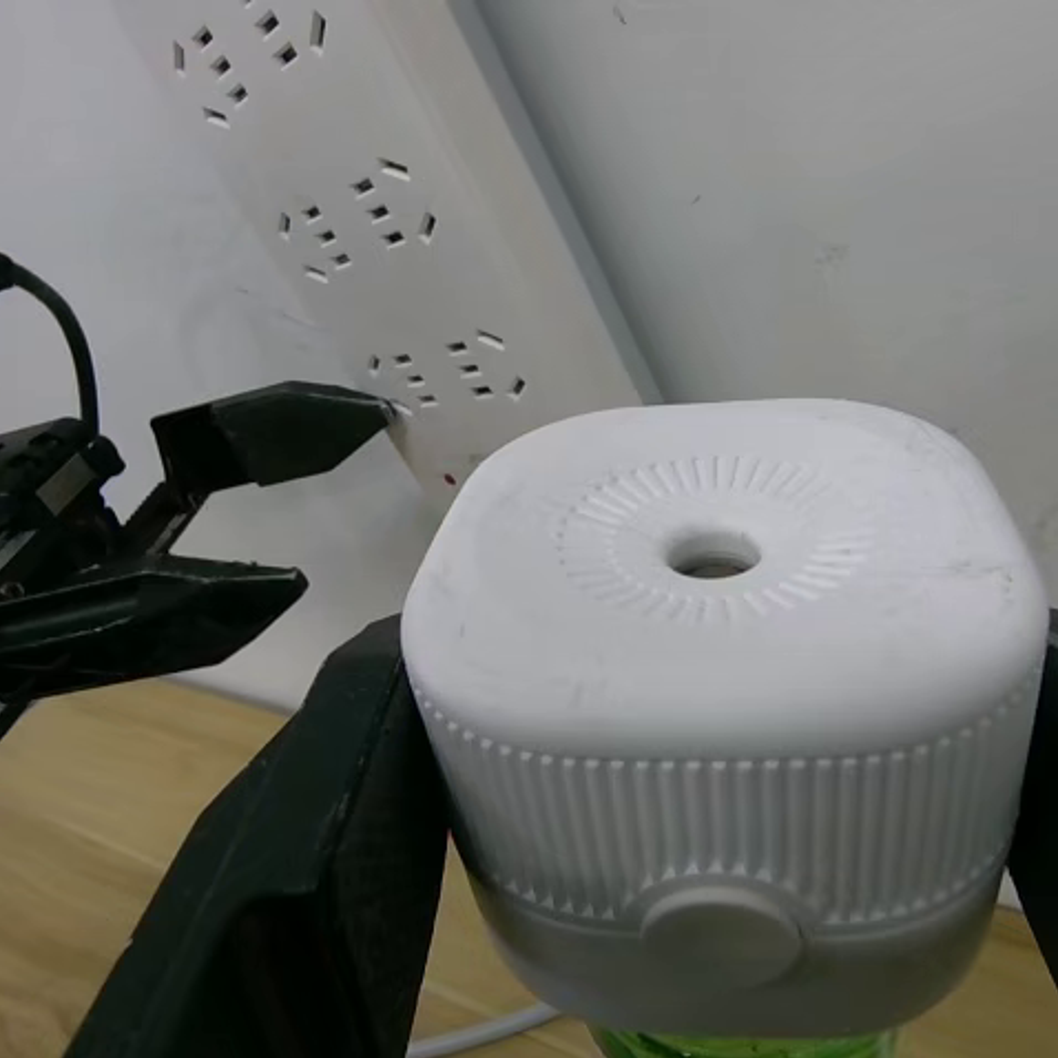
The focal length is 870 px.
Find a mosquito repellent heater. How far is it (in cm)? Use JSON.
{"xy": [722, 647], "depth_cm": 6.9}
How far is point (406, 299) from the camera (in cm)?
24.9
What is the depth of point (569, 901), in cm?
7.2
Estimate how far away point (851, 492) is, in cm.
8.7
